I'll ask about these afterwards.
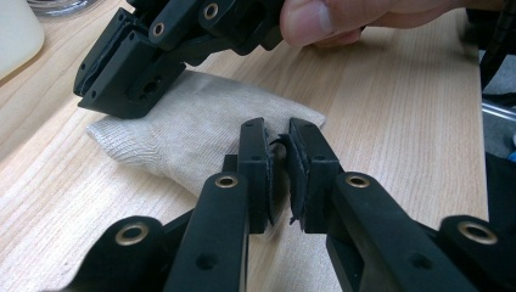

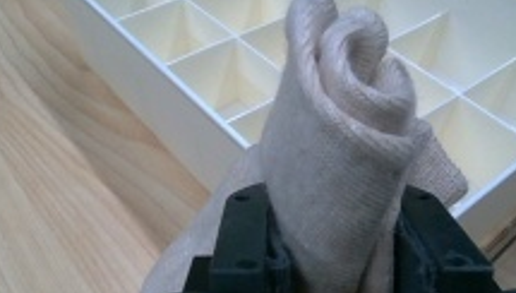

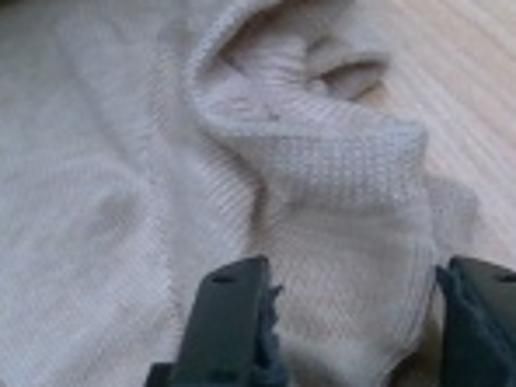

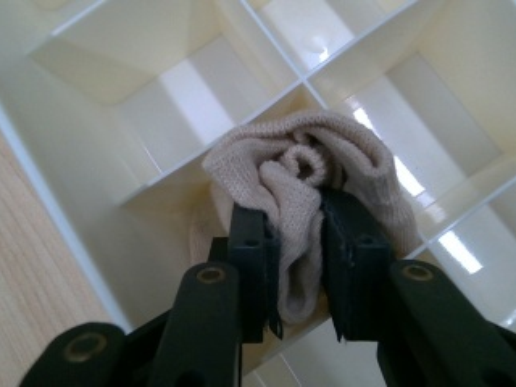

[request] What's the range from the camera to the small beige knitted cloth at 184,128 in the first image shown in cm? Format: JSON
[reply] {"value_cm": 9.9}
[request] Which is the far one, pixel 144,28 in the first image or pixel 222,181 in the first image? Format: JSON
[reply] {"value": "pixel 144,28 in the first image"}
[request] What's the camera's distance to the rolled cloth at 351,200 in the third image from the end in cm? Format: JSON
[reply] {"value_cm": 7.8}
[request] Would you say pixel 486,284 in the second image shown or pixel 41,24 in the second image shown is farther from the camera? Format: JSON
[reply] {"value": "pixel 41,24 in the second image shown"}
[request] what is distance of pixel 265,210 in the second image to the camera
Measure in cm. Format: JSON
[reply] {"value_cm": 8.7}
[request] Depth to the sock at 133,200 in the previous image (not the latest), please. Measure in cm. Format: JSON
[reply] {"value_cm": 11.2}
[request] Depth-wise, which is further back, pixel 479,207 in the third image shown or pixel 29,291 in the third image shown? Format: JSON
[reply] {"value": "pixel 479,207 in the third image shown"}
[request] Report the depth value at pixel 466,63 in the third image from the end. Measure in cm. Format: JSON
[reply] {"value_cm": 33.6}
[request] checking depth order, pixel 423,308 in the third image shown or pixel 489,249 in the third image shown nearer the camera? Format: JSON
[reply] {"value": "pixel 423,308 in the third image shown"}
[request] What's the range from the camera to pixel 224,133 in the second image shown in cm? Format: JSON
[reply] {"value_cm": 21.9}
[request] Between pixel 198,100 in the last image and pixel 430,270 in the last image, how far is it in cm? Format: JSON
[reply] {"value_cm": 11.8}
